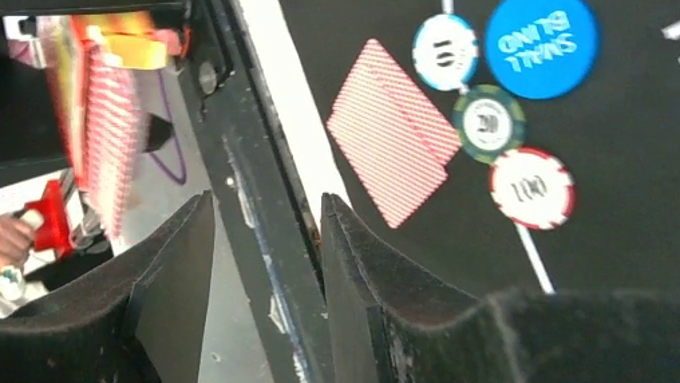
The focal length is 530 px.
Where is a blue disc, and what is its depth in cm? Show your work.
Location: (542, 28)
Endpoints: (485, 42), (597, 42)
Size in pixels = 597 - 485 = 112 px
Actual size ≈ 5.1 cm
Depth = focal length * actual size / size in pixels = 530 * 5.1 / 112 = 24.1 cm
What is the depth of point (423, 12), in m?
0.288
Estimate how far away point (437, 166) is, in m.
0.296
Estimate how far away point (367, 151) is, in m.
0.343
